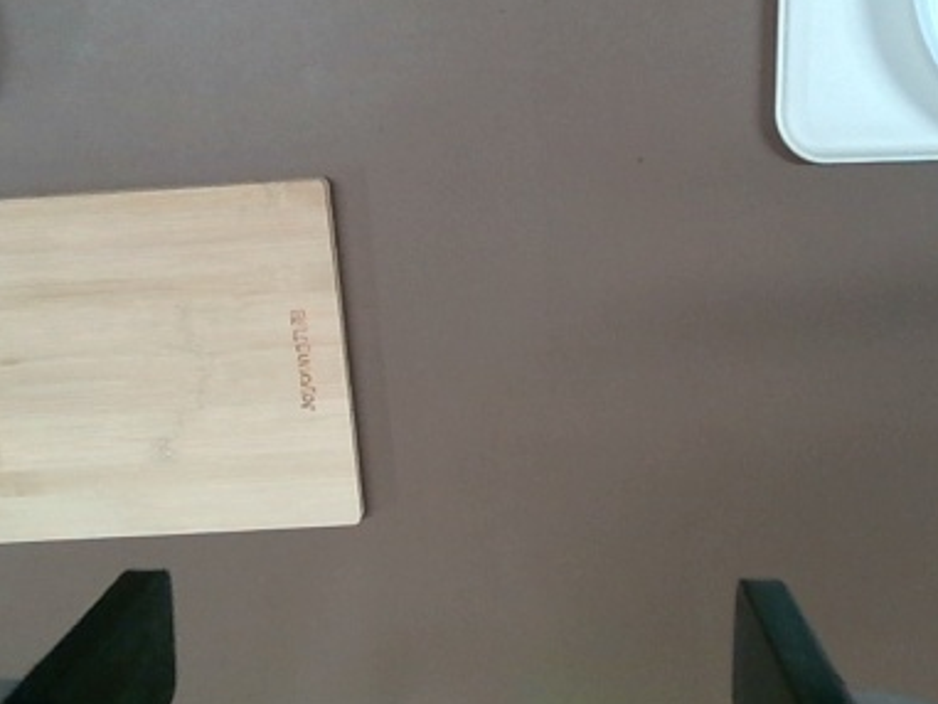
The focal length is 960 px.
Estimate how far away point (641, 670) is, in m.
0.70
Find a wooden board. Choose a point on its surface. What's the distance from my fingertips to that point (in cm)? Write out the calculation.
Where the fingertips would meet: at (455, 632), depth ~ 16.4 cm
Wooden board: at (148, 358), depth ~ 63.0 cm
Forward = object depth - fingertip depth = 63.0 - 16.4 = 46.6 cm
Right of the fingertips ~ -23.2 cm
Down from the fingertips ~ -0.5 cm
Distance = sqrt(forward**2 + right**2 + down**2) = sqrt(46.6**2 + (-23.2)**2 + (-0.5)**2) = 52.1 cm
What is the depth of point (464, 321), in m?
0.64
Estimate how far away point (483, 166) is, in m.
0.62
